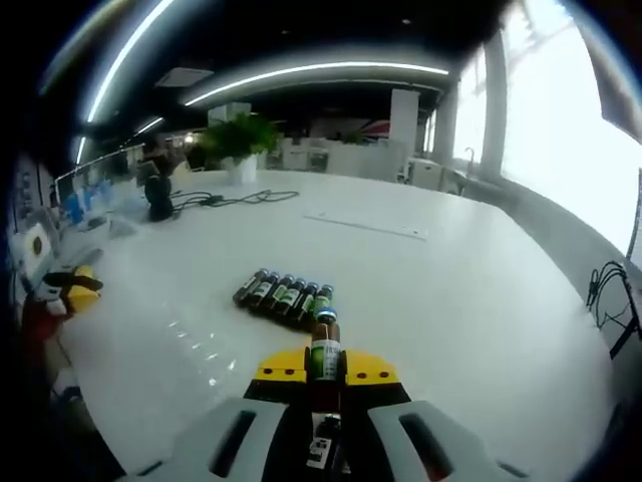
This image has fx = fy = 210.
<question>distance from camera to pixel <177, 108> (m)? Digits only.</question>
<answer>3.74</answer>
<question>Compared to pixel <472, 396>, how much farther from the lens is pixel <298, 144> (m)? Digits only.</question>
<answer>4.16</answer>
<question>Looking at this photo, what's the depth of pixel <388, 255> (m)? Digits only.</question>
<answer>0.38</answer>
